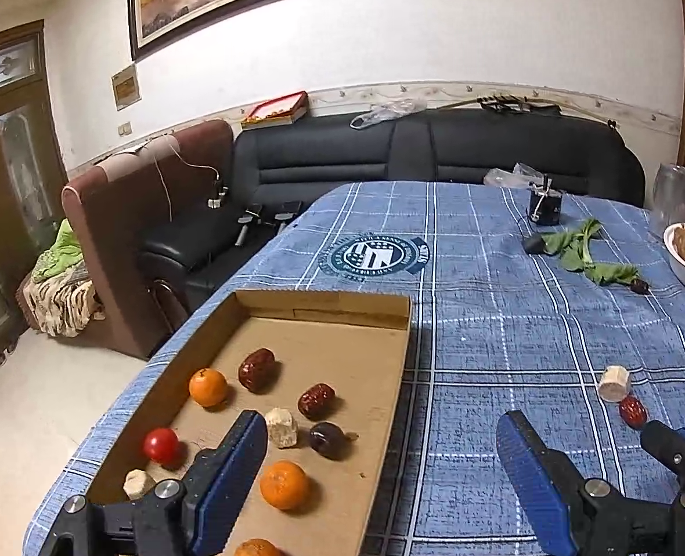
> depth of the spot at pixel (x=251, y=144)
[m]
Its depth is about 1.626 meters.
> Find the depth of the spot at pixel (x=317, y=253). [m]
Its depth is about 0.531 meters.
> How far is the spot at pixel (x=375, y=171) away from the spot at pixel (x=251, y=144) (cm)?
Roughly 64.7 centimeters.
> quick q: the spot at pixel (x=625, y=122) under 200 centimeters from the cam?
Yes.
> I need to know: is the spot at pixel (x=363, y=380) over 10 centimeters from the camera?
Yes.
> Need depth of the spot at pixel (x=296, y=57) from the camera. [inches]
Roughly 61.1 inches.
